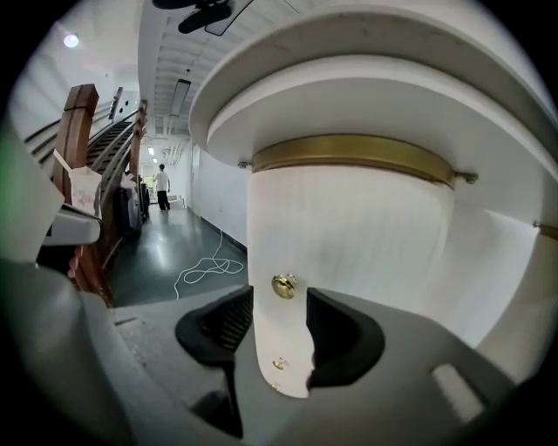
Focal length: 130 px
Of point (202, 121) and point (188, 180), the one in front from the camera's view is point (202, 121).
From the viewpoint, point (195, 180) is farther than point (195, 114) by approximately 255.3 centimeters.
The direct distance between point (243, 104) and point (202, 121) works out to 6.2 centimeters.
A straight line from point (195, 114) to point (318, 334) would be 20.9 centimeters long.
